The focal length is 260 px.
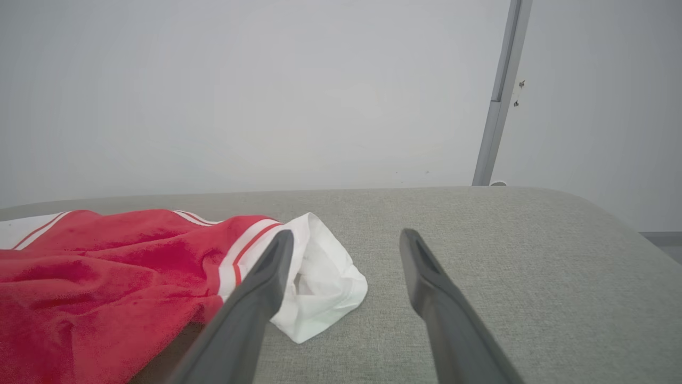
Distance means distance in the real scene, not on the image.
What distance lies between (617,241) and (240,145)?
56.3 cm

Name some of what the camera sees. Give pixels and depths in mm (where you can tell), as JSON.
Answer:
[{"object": "metal post", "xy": [498, 107], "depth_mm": 524}, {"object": "rumpled white sleeve", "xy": [325, 288]}, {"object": "pale wall", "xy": [266, 96], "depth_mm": 462}]

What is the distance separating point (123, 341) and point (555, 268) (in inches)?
13.27

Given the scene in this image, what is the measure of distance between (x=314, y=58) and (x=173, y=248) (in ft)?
1.173

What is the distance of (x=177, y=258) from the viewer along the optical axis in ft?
0.709

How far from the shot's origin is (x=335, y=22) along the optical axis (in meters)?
0.407

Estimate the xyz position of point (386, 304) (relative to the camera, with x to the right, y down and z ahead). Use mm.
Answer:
(37, 90, 211)

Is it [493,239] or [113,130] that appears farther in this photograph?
[113,130]

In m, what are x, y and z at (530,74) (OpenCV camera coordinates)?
(0.364, -0.225, 0.492)

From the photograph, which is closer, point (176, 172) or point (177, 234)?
point (177, 234)

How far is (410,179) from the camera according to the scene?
1.803 feet

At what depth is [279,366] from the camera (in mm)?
175

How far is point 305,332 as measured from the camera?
186mm

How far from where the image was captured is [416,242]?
3.67 inches

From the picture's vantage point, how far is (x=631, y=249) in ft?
0.850

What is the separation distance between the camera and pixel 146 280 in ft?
0.636

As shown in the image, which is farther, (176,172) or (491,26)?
(176,172)

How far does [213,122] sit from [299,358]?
1.438 ft
